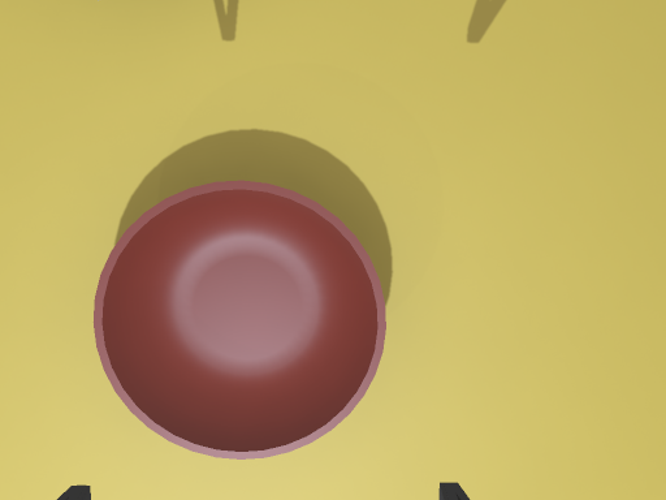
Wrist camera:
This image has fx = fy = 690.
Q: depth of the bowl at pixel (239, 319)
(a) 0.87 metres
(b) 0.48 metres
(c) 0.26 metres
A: (c)
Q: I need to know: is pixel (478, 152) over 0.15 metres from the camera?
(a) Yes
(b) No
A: (a)
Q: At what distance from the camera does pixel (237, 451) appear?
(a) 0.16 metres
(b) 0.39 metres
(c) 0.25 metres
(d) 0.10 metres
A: (c)
